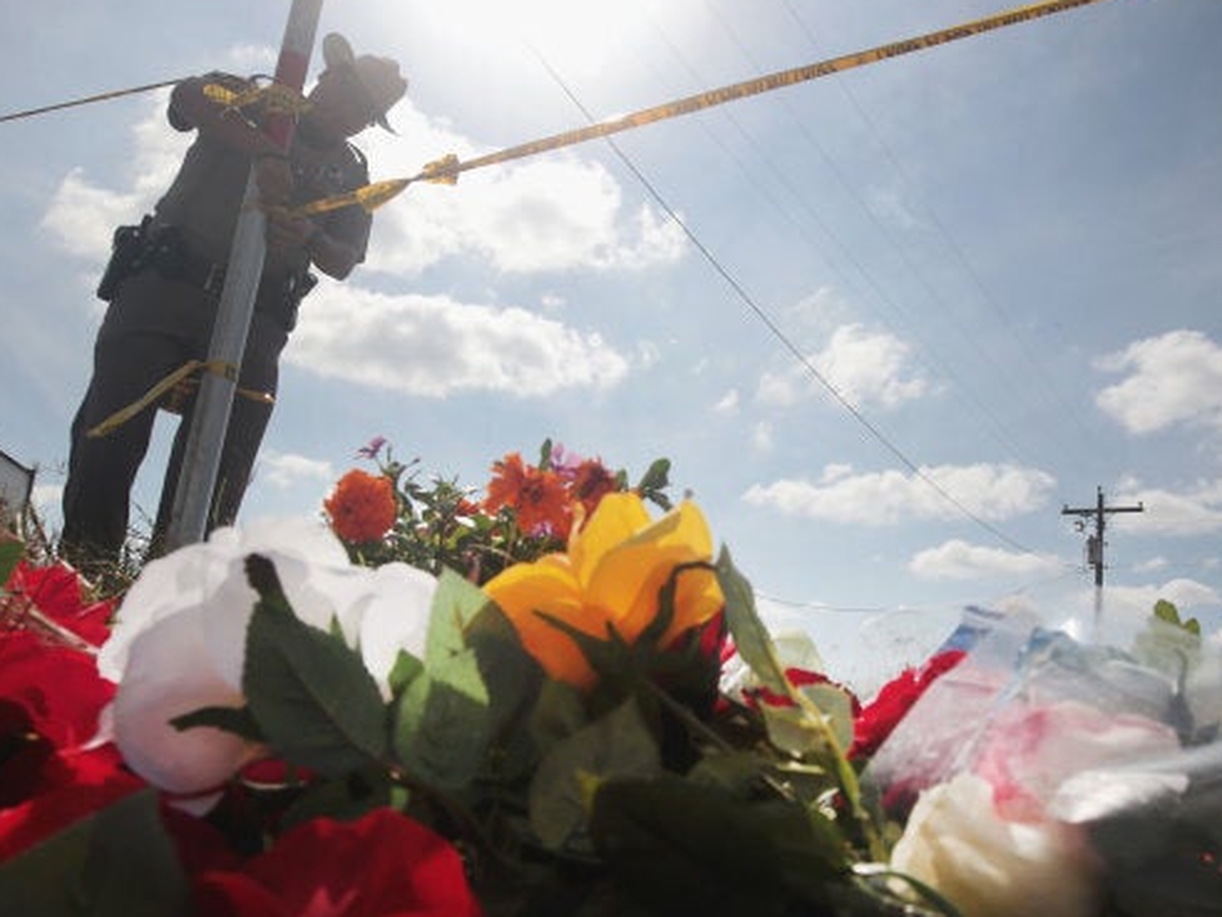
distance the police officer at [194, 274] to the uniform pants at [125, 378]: 0.38 m
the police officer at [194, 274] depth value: 3.52 m
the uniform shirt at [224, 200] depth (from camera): 3.65 m
